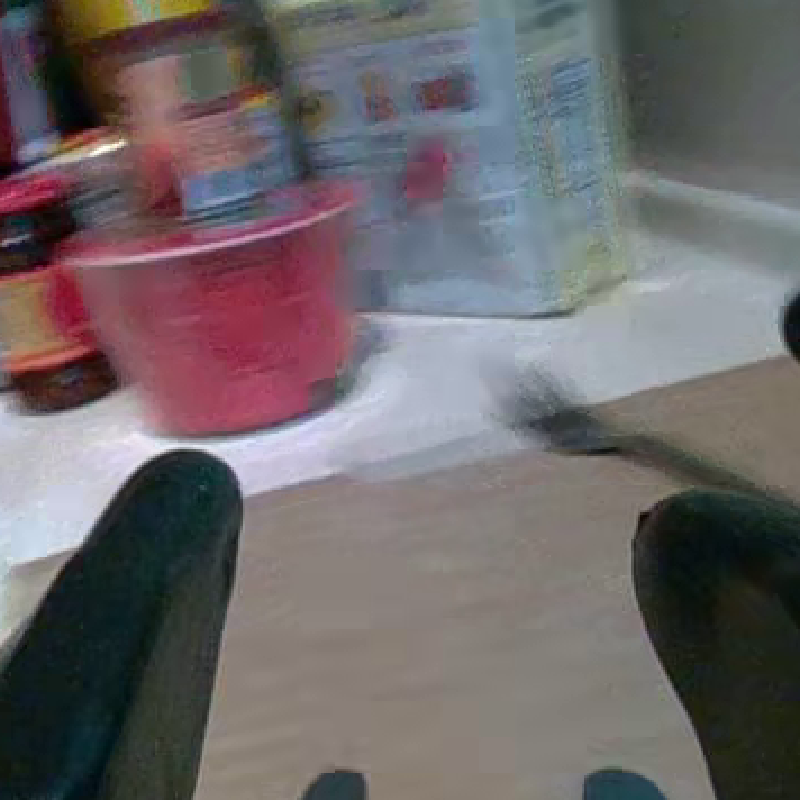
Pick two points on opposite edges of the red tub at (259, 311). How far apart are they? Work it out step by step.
Physical size ~ 10.6 cm
Edges: (104, 346), (347, 292)
Size in pixels = sqrt((347 - 104)**2 + (346 - 292)**2) = 249 px
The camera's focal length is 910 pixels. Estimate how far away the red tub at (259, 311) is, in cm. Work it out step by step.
Distance = focal length * physical size / size in pixels = 910 * 10.6 / 249 = 38.7 cm
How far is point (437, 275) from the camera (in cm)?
47.0
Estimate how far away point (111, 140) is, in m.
0.467
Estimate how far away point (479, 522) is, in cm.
28.6
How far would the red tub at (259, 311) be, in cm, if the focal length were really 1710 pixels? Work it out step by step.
Distance = focal length * physical size / size in pixels = 1710 * 10.6 / 249 = 72.8 cm
